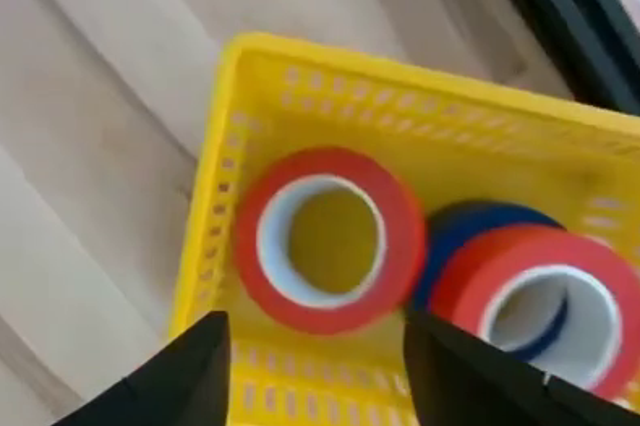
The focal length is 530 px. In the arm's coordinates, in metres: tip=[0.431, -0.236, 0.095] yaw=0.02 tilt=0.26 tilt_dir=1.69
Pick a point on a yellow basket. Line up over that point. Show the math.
Yellow basket: at (217, 204)
Going straight down, the gripper lands at: (319, 296)
Gap right in the picture ~ -0.031 m
Gap up in the picture ~ 0.027 m
Picture right, in the arm's axes = (cos(yaw), sin(yaw)) = (cos(0.02), sin(0.02)) = (1.000, 0.020)
Picture up, in the arm's axes = (-sin(yaw), cos(yaw)) = (-0.020, 1.000)
Move = gap right * picture right + gap up * picture up = -0.031 * (1.000, 0.020) + 0.027 * (-0.020, 1.000) = (-0.032, 0.026) m
Target = tip + move = (0.431, -0.236) + (-0.032, 0.026) = (0.399, -0.210) m
Distance to move = sqrt((-0.032)**2 + 0.026**2) = 0.041 m
Lined up before moving (within 0.02 m)? 0.041 >= 0.02, so no
